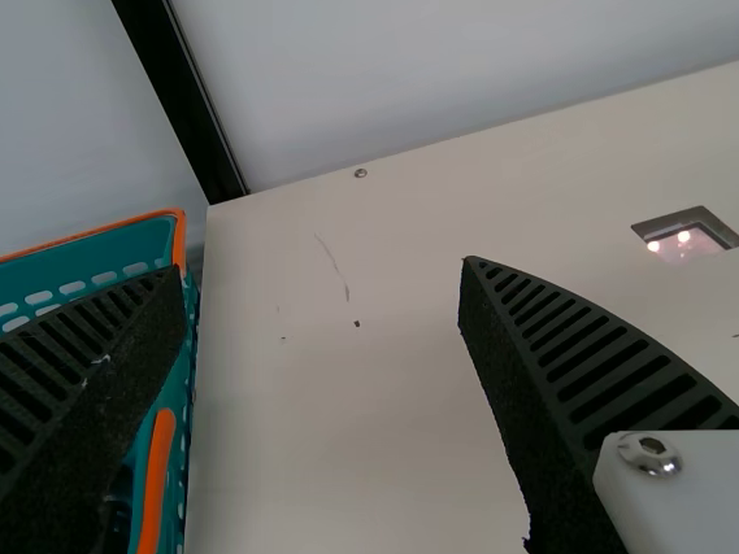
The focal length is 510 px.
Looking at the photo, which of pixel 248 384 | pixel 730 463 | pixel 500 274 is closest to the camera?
pixel 730 463

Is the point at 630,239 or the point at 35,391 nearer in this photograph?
the point at 35,391

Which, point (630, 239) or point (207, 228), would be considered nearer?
point (630, 239)

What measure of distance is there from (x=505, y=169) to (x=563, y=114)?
0.12m

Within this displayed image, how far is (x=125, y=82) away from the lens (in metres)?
0.49

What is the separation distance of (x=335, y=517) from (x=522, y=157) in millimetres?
374

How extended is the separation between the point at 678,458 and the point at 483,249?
36.2cm

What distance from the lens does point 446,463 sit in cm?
30.4

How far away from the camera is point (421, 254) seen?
43.1 cm

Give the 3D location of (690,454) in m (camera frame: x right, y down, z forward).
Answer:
(0.043, 0.024, 0.068)

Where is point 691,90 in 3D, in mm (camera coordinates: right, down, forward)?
(338, -196, 534)

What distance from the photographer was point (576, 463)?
0.07 m

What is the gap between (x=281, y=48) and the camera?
501 millimetres

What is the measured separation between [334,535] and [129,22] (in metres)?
0.43

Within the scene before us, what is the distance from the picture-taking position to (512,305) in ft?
0.36

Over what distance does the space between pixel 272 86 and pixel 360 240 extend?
202mm

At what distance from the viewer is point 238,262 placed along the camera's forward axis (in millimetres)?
464

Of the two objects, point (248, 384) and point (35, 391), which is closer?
point (35, 391)

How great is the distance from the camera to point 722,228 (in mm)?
395

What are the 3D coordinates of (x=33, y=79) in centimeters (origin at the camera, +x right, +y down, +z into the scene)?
(-32.6, -19.1, 47.6)

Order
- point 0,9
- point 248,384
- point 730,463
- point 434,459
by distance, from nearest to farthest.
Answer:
1. point 730,463
2. point 434,459
3. point 248,384
4. point 0,9

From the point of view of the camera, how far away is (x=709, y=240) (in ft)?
1.28

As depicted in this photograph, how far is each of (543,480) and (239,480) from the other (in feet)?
0.90
